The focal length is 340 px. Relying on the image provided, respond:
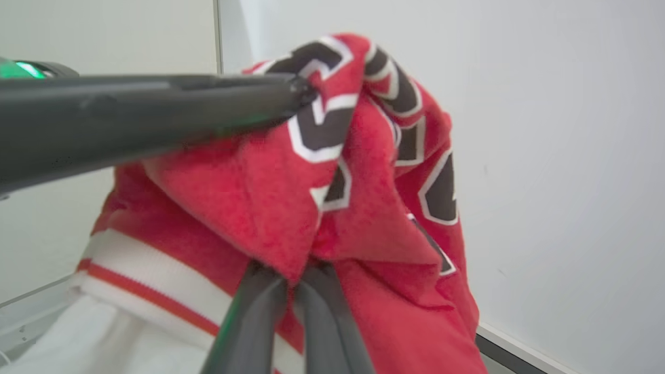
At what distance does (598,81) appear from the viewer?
0.478m

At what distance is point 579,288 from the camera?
1.857 feet

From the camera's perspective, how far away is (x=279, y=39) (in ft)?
2.727

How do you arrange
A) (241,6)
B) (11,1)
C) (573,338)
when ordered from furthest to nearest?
1. (241,6)
2. (573,338)
3. (11,1)

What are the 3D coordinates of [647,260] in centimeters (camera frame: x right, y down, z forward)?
(44.9, 10.6, 49.8)

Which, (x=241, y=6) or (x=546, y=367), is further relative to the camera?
(x=241, y=6)

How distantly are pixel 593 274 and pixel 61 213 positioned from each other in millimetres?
924

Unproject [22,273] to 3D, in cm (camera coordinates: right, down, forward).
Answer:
(-55.1, 15.3, 51.7)

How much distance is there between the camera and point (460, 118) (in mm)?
611

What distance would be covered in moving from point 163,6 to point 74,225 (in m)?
0.458

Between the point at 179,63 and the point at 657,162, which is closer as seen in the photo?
the point at 657,162

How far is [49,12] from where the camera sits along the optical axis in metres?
0.476

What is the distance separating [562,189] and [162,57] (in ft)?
2.458

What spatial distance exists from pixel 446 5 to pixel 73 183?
2.382 feet

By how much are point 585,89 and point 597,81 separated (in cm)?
1.6

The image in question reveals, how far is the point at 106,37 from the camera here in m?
0.551

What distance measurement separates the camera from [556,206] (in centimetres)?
55.5

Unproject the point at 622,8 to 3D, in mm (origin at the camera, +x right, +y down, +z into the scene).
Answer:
(360, -222, 441)

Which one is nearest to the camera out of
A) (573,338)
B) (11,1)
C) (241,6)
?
(11,1)

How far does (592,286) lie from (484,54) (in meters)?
0.407

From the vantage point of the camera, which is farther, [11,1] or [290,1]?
[290,1]

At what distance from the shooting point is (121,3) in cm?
55.6

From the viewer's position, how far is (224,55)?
2.511ft
